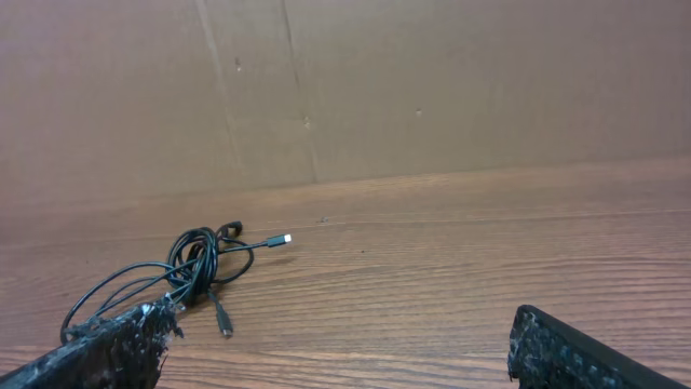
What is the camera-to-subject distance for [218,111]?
0.635m

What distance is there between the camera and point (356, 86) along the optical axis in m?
0.581

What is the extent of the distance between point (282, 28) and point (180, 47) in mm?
184

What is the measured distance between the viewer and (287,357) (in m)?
0.313

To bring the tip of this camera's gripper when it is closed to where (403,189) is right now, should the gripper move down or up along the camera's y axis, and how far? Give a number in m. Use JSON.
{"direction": "up", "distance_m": 0.040}

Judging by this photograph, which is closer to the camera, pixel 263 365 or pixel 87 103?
pixel 263 365

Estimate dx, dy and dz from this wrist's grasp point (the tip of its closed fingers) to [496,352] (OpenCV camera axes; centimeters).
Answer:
(12.6, 9.6, 19.1)

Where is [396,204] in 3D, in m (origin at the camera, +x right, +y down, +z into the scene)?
(0.083, 0.018, 0.538)

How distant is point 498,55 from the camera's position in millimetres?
530

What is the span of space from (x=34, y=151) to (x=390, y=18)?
2.524 ft

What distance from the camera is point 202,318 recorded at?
37.5 cm

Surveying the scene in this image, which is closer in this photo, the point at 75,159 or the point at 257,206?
the point at 257,206

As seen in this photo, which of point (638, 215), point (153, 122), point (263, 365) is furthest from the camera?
point (153, 122)

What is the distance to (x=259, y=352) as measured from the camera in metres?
0.322

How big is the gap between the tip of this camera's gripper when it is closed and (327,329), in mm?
260

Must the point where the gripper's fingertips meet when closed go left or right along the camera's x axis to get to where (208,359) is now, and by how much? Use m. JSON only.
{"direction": "left", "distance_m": 0.124}

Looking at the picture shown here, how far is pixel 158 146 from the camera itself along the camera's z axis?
2.235 feet

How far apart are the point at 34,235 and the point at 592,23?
3.290 feet

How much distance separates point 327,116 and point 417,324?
0.393m

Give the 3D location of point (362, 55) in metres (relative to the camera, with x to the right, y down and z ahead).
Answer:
(0.032, -0.220, 0.560)

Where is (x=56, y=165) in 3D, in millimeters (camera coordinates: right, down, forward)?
(-608, -57, 737)

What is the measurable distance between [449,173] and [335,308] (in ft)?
1.160

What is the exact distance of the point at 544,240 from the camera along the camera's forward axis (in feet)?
1.330

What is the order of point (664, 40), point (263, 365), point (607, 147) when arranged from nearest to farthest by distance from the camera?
1. point (263, 365)
2. point (664, 40)
3. point (607, 147)

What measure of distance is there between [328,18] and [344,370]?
1.606ft

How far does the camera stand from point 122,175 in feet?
2.372

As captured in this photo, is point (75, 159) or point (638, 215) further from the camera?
point (75, 159)
